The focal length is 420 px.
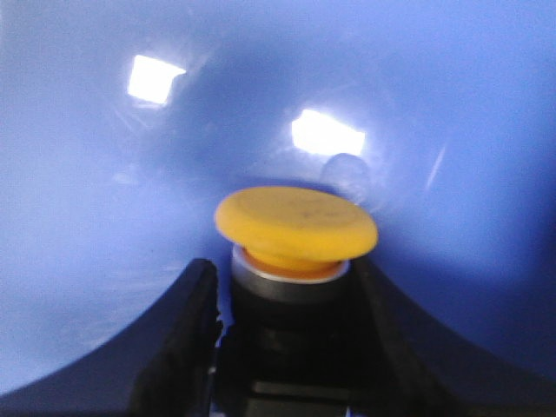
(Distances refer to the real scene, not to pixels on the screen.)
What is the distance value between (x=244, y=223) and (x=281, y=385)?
1.54 inches

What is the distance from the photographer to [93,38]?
0.115m

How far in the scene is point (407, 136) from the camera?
0.127m

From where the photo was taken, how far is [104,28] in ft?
0.378

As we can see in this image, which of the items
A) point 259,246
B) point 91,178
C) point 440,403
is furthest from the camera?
point 91,178

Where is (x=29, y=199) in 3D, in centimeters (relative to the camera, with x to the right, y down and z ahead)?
(-7.2, 0.3, 12.3)

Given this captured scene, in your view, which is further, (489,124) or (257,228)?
(489,124)

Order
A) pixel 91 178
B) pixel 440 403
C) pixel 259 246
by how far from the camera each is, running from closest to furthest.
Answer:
pixel 440 403, pixel 259 246, pixel 91 178

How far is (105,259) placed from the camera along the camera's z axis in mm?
128

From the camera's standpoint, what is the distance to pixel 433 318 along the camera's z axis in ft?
0.299

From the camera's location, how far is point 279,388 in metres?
0.101

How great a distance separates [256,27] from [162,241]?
0.223ft

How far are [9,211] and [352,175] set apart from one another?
10.0 cm

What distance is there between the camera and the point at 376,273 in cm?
11.0

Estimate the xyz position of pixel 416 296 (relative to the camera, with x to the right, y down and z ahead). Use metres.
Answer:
(0.043, 0.034, 0.135)

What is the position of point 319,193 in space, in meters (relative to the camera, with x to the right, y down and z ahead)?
(0.012, 0.001, 0.123)

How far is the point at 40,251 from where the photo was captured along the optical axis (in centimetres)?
12.6

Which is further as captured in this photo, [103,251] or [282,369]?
[103,251]

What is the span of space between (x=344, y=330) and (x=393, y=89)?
6.8cm

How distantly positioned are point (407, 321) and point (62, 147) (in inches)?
3.98

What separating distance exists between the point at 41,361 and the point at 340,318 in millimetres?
95

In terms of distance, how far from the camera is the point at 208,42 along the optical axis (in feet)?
0.386
